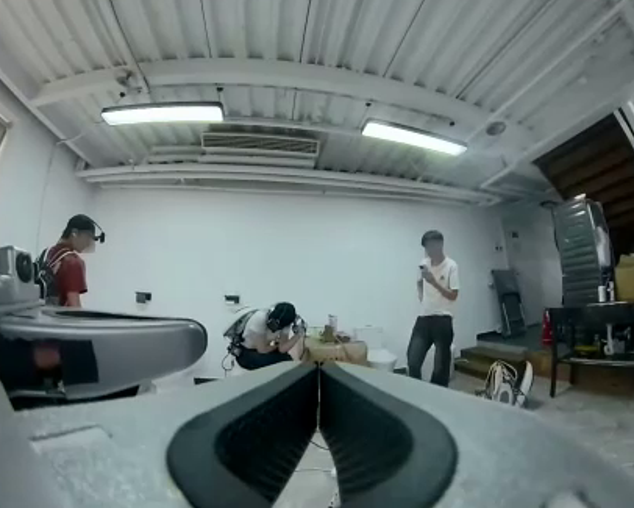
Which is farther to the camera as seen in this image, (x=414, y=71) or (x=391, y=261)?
(x=391, y=261)

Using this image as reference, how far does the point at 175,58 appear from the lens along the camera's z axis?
1432 millimetres

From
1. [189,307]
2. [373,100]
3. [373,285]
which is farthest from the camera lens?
[373,285]

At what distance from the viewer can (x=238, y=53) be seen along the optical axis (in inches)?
57.84

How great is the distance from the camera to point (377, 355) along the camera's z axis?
252.6cm

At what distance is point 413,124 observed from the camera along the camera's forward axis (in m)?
2.302

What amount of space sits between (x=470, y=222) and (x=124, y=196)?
5.416 meters

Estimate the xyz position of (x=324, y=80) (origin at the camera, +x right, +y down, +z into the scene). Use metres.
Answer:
(0.053, -1.371, 1.615)

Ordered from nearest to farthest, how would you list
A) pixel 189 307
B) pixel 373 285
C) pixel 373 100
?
pixel 373 100
pixel 189 307
pixel 373 285

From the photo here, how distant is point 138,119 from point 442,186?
12.074 feet

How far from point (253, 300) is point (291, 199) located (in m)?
1.409

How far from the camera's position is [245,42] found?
4.573ft

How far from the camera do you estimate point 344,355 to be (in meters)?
2.080

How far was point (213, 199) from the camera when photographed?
2956mm

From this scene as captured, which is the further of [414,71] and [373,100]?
[373,100]

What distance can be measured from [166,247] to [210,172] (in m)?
1.115

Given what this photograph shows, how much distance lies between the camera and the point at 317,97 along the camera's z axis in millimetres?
1998

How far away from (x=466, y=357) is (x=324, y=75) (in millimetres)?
3873

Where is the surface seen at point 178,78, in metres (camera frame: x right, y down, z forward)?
(-1.102, -1.377, 1.453)

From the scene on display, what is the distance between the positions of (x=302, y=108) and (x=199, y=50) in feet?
3.584

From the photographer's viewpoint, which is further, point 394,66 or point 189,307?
point 189,307

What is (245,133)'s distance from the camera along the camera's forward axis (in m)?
2.292

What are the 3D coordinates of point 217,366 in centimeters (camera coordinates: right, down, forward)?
(-118.5, 135.3, 258.7)
